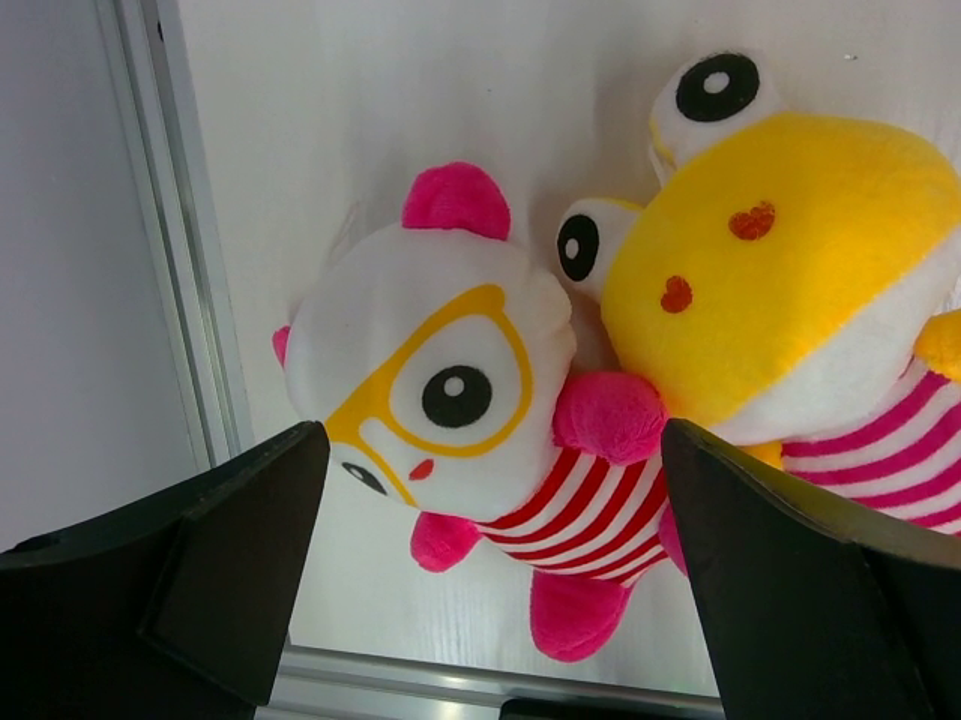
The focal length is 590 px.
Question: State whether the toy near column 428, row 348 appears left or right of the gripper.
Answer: Confirmed: left.

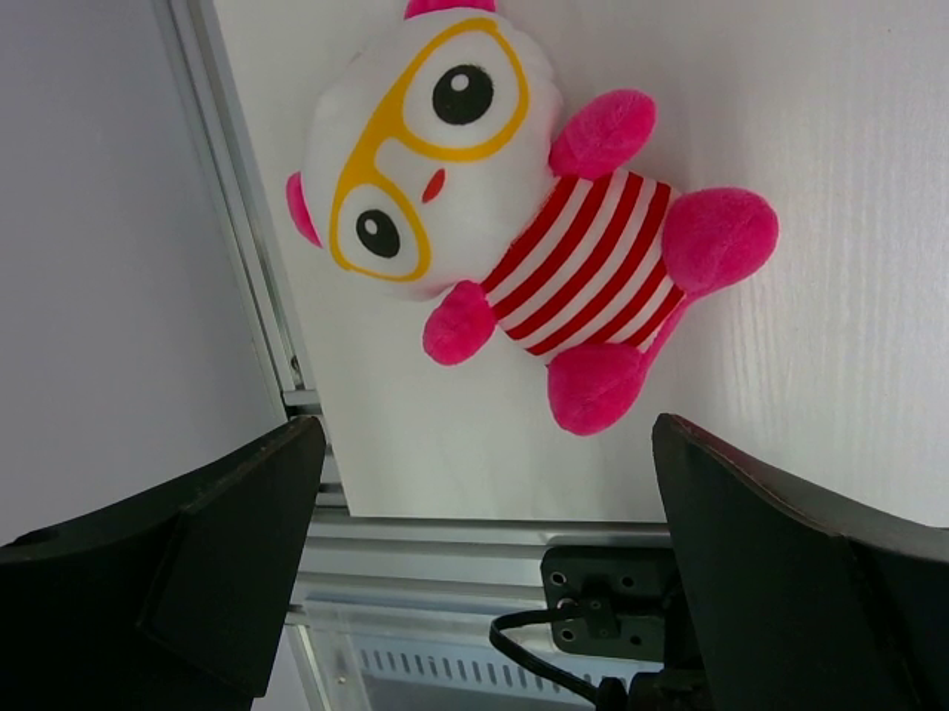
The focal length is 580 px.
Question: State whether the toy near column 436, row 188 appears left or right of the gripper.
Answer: Confirmed: left.

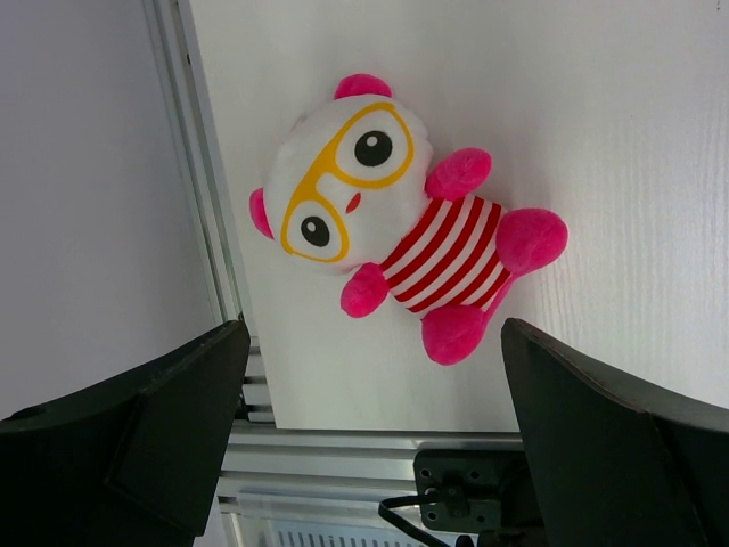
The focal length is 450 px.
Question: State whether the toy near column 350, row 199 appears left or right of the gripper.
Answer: Confirmed: left.

